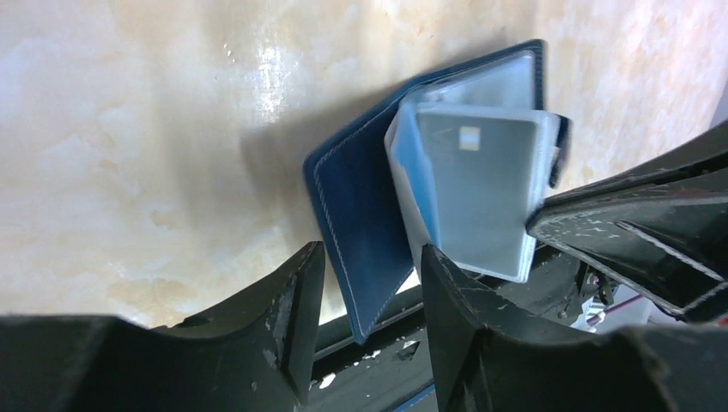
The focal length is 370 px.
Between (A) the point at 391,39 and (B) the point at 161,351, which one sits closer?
(B) the point at 161,351

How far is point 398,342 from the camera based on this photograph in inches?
9.46

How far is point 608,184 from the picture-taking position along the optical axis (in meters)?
0.161

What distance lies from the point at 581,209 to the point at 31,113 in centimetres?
19.3

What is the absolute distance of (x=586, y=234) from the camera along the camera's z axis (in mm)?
163

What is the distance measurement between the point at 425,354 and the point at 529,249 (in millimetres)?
128

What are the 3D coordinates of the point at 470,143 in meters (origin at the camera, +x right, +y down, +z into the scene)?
(0.044, -0.027, 0.161)

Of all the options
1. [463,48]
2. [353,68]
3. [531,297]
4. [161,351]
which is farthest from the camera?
[531,297]

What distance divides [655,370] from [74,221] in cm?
14.3

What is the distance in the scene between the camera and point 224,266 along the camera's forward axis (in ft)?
0.492

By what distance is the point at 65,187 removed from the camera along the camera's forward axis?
0.362 feet

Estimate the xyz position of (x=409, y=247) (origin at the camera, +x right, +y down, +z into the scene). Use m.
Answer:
(0.021, 0.022, 0.196)

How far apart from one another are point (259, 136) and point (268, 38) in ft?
0.116

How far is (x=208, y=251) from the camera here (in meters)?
0.144

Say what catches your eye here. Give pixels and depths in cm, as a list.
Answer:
- blue outer cover (352, 197): 16.5 cm

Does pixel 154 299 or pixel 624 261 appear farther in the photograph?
pixel 624 261

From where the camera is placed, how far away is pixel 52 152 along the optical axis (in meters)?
0.106

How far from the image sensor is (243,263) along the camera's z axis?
155 mm
